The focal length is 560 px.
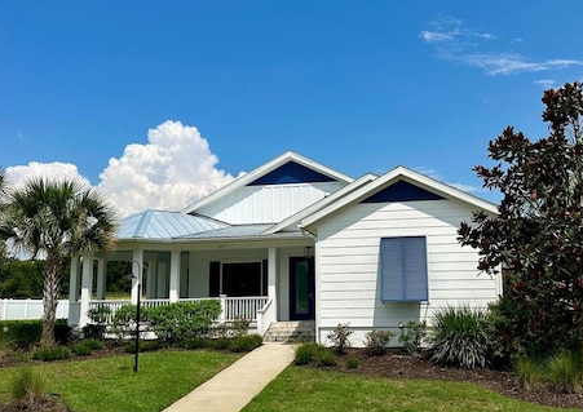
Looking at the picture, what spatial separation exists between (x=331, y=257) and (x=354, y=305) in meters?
1.48

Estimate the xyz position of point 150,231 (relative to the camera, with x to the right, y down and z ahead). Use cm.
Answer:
(-471, 87, 1917)

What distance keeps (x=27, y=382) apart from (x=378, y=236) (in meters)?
9.09

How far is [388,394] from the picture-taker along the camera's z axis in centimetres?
1063

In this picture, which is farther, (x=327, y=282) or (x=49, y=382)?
(x=327, y=282)

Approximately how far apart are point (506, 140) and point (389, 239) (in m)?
8.92

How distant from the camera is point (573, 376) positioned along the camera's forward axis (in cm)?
1011

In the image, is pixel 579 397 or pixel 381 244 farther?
pixel 381 244

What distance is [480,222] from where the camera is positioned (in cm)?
685

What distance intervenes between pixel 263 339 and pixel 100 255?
236 inches

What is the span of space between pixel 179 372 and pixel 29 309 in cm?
2107

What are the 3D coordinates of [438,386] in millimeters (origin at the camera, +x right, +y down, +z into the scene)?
(2937, 3604, 11063)

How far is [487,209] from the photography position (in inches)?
584

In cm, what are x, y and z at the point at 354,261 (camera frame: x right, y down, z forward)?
(178, 156, 1568)

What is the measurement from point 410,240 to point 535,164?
8885mm

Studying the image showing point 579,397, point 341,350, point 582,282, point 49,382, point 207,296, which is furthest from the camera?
point 207,296

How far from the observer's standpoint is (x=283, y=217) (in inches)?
877

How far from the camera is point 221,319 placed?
1794cm

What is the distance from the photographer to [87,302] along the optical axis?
18348 millimetres

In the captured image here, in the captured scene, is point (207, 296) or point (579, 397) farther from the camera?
point (207, 296)

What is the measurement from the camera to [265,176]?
2295 centimetres

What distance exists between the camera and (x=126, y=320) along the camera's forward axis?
1728cm

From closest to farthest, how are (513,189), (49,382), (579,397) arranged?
(513,189)
(579,397)
(49,382)
